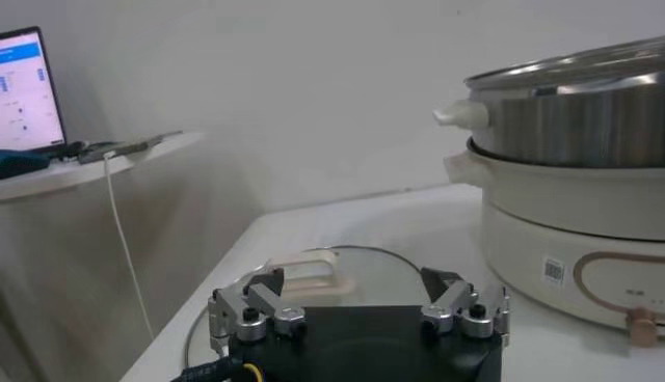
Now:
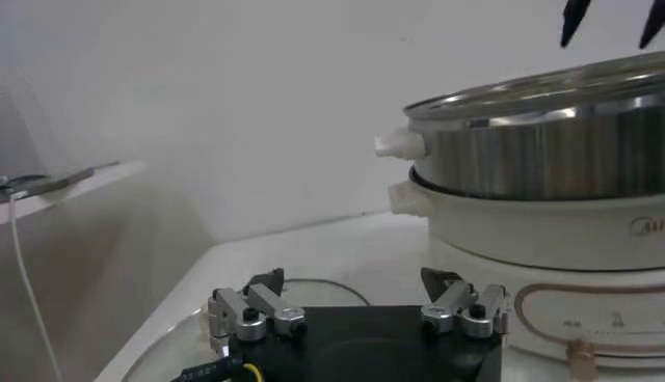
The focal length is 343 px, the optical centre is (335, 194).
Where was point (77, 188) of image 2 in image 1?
[150, 152]
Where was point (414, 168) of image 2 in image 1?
[472, 139]
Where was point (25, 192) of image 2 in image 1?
[113, 152]
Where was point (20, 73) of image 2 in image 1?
[98, 50]
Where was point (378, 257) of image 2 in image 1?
[426, 230]
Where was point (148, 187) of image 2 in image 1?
[206, 158]
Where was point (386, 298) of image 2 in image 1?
[435, 267]
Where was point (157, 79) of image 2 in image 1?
[217, 55]
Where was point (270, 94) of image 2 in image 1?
[323, 70]
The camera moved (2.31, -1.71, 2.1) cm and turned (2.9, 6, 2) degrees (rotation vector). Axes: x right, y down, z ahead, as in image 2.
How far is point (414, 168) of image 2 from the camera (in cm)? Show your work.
In image 1: (472, 139)
Lens distortion: small
Corrected for the turn = (472, 139) rotated by (-2.9, -6, -2) degrees = (430, 154)
Shift in x = 430 − 414 = 16 px
Pixels from centre = 430 − 335 = 95 px
Depth = (focal length × move right − pixels from centre × move ahead) ÷ shift = (343 × 2.31 − 95 × 2.1) ÷ 16 = (792.33 − 199.5) ÷ 16 = 592.83 ÷ 16 = 37.1 cm
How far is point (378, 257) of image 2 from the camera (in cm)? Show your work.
In image 1: (426, 230)
Lens distortion: small
Corrected for the turn = (426, 230) rotated by (-2.9, -6, -2) degrees = (390, 244)
Shift in y = 244 − 257 = -13 px
Pixels from centre = 244 − 194 = 50 px
Depth = (focal length × move down − pixels from centre × move ahead) ÷ shift = (343 × (-1.71) − 50 × 2.1) ÷ (-13) = (-586.53 − 105) ÷ (-13) = -691.53 ÷ (-13) = 53.2 cm
